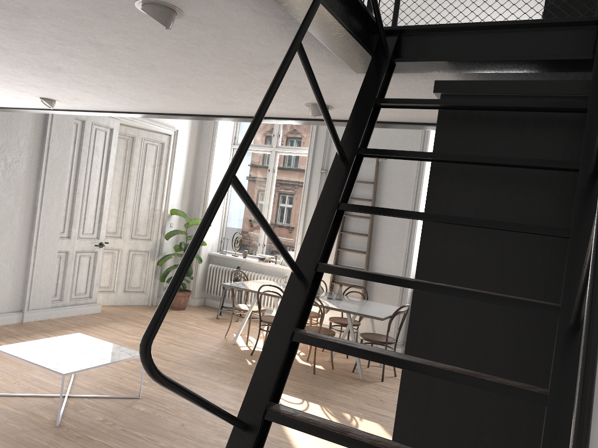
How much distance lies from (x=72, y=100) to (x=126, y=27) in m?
2.33

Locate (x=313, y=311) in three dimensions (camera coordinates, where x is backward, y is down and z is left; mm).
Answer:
(-7428, 1197, -205)

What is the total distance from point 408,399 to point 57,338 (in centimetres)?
370

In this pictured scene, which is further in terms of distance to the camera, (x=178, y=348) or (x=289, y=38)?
(x=178, y=348)

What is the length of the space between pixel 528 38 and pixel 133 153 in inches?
277

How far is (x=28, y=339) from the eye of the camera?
5.81 metres

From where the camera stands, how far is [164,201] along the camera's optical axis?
8.49 metres

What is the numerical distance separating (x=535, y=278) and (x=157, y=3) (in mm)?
1689

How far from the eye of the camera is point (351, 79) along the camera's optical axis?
253cm

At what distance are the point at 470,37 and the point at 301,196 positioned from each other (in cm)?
669

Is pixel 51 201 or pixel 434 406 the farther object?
pixel 51 201

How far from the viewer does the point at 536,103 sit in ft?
5.75

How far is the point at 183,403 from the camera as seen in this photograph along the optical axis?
15.0ft

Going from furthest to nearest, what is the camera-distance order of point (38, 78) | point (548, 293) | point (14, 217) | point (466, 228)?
point (14, 217), point (38, 78), point (466, 228), point (548, 293)

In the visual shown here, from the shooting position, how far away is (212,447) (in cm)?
381

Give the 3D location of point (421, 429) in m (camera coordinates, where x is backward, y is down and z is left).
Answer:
(-2.03, 0.79, -0.48)

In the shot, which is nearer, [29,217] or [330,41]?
[330,41]

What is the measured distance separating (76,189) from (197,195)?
7.90ft

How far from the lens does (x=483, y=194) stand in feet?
6.44

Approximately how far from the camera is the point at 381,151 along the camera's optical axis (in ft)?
6.15

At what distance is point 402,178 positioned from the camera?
741 cm

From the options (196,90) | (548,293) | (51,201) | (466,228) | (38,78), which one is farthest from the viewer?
(51,201)

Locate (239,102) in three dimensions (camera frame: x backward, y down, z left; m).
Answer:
(-3.44, -0.83, 0.39)
